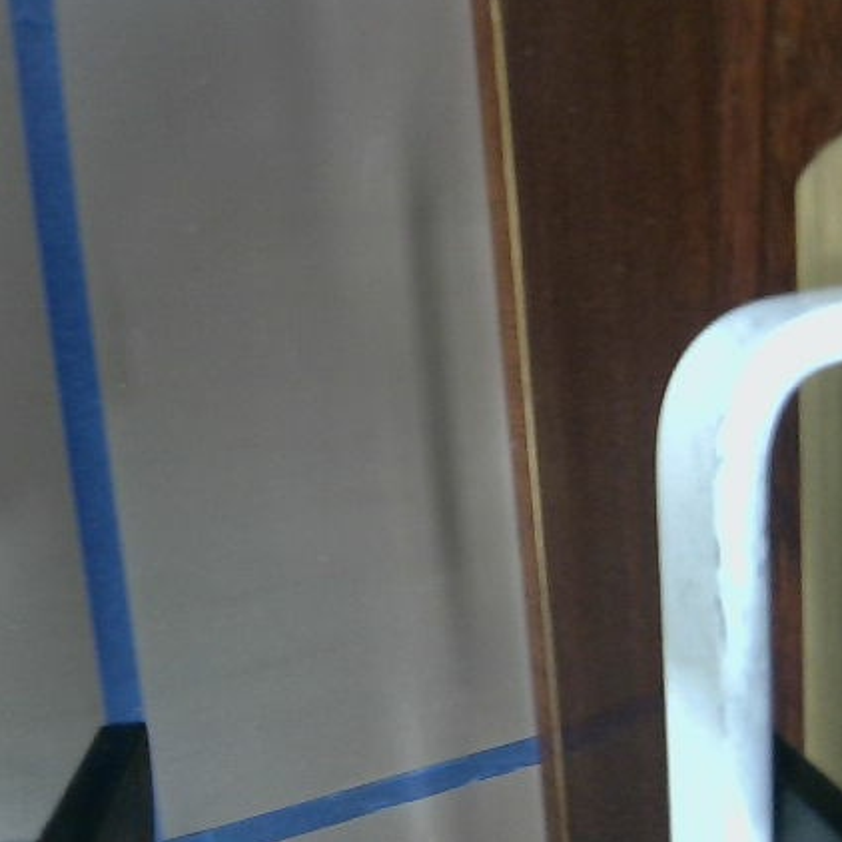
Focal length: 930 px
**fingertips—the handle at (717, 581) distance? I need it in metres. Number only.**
0.062

